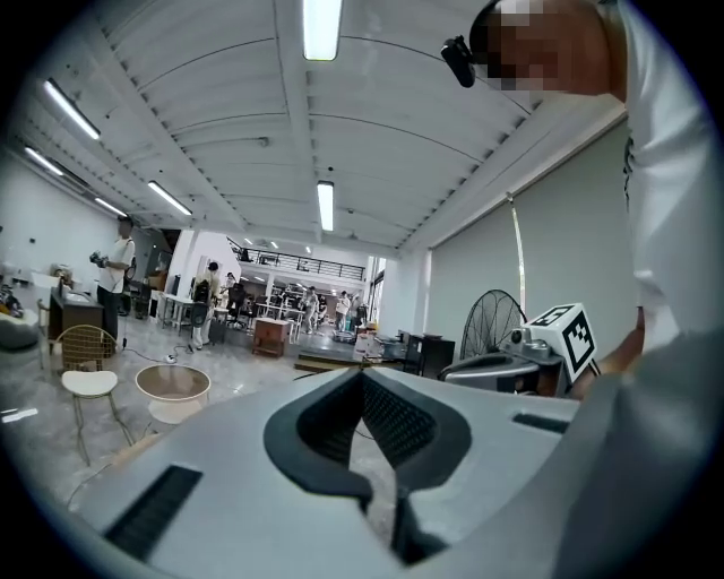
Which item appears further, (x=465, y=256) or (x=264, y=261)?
(x=264, y=261)

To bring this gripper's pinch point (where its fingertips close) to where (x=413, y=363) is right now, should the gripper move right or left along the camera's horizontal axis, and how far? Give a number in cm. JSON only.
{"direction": "right", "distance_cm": 63.3}

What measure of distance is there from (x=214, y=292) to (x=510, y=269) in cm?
454.0

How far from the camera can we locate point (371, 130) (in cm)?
132.9

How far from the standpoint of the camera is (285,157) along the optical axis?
5.700 ft

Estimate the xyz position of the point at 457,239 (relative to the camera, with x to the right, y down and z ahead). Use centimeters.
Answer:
(147.1, -66.0, 225.5)

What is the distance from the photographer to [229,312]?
371.0cm

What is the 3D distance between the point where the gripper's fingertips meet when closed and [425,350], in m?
1.805

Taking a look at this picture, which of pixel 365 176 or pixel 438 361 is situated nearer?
pixel 438 361

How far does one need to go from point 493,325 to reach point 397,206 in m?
2.091

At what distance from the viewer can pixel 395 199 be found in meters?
2.351

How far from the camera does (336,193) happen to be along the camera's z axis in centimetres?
240.3

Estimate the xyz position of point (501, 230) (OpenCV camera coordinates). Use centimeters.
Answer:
(154.7, -57.9, 146.6)

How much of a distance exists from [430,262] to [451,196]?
4.201 feet

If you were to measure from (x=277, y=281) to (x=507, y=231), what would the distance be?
18.558 ft

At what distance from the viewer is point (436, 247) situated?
9.386 ft

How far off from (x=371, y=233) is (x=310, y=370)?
2.991m

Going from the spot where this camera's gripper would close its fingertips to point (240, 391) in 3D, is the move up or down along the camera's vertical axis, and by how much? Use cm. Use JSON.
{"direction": "down", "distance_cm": 128.9}

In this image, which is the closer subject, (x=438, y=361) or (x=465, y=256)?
(x=438, y=361)

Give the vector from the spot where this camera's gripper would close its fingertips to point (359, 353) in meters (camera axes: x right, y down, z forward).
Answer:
(0.034, 1.465, 3.466)

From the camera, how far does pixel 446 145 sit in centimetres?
131.6

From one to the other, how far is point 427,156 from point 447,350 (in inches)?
83.32

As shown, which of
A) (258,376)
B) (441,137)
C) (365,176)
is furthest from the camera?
(258,376)

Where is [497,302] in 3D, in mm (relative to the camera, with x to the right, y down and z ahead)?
(1428, 189, 1455)

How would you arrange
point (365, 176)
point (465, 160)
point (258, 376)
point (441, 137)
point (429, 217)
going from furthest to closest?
point (429, 217) > point (258, 376) > point (365, 176) > point (465, 160) > point (441, 137)

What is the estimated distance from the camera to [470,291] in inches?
74.69

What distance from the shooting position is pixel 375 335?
3.974 m
